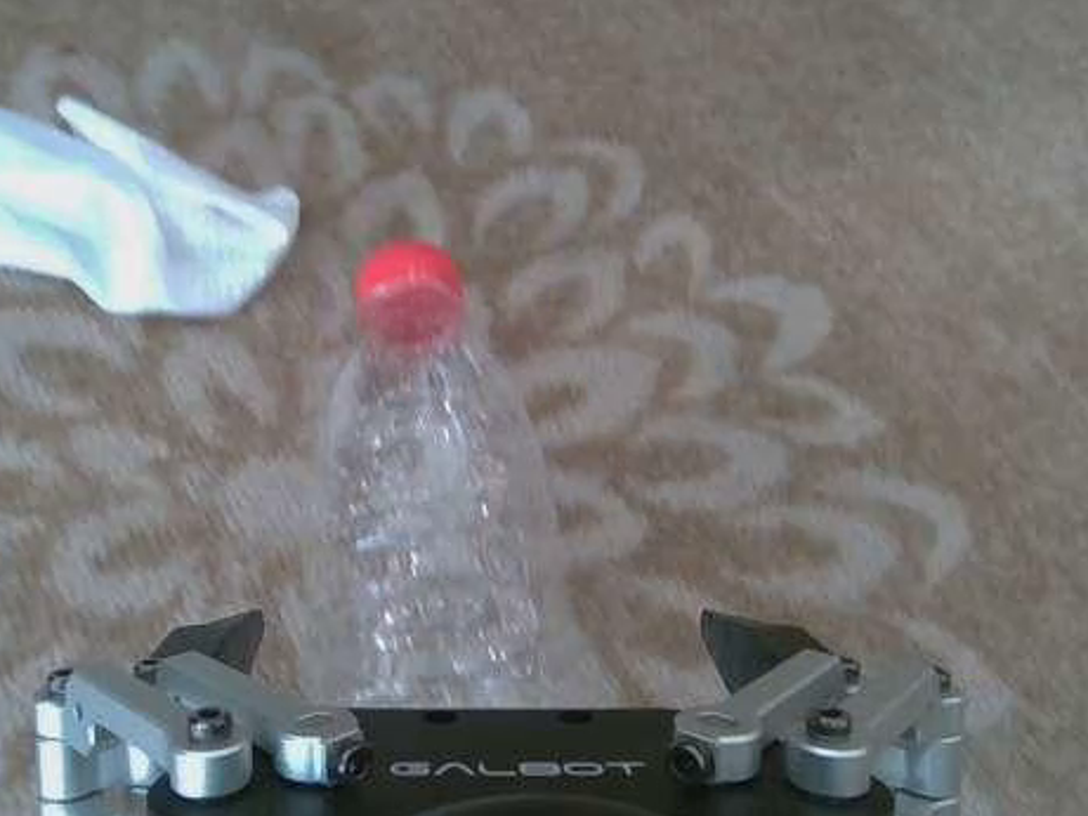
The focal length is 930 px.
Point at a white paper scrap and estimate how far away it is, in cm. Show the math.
Location: (100, 225)
Edge pixels: (70, 282), (122, 123)
Apparent span = sqrt((122 - 70)^2 + (282 - 123)^2) = 167 px
Physical span ≈ 5.5 cm
Distance from the camera = focal length * physical span / apparent span = 930 * 5.5 / 167 = 30.6 cm
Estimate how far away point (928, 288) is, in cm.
37.7
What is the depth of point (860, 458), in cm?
31.6
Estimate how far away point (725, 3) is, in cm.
48.3
